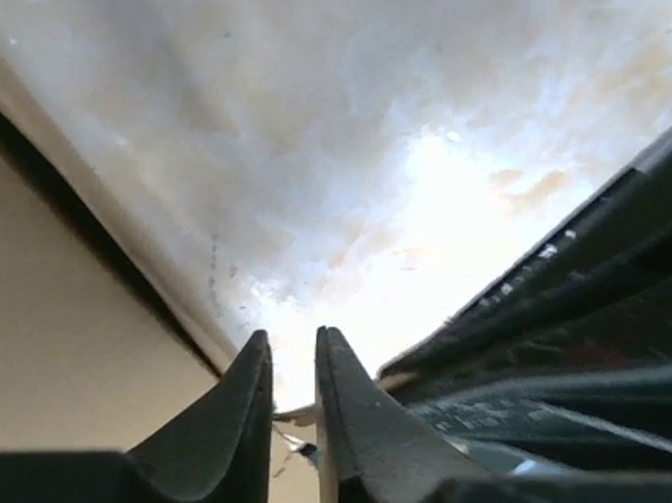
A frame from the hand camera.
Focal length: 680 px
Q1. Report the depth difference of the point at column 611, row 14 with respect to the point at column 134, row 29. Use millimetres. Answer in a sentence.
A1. Along the optical axis, the point at column 611, row 14 lies beyond the point at column 134, row 29 by 72 millimeters.

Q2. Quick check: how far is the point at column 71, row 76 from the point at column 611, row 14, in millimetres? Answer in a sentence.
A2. The real-world distance between the point at column 71, row 76 and the point at column 611, row 14 is approximately 187 millimeters.

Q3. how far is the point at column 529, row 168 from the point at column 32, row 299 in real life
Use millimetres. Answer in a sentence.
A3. Measured point to point, the point at column 32, row 299 and the point at column 529, row 168 are 186 millimeters apart.

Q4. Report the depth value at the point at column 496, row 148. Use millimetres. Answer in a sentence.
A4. In this image, the depth of the point at column 496, row 148 is roughly 256 millimeters.

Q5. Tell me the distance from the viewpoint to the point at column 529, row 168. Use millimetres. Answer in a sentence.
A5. The point at column 529, row 168 is at a depth of 269 millimeters.

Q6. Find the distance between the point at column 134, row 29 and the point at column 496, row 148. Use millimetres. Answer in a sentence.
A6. The distance separating the point at column 134, row 29 and the point at column 496, row 148 is roughly 139 millimeters.

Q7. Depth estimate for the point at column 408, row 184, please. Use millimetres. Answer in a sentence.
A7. By my estimate, the point at column 408, row 184 is 245 millimeters from the camera.

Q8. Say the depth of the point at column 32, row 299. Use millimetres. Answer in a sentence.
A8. The range from the camera to the point at column 32, row 299 is 201 millimeters.

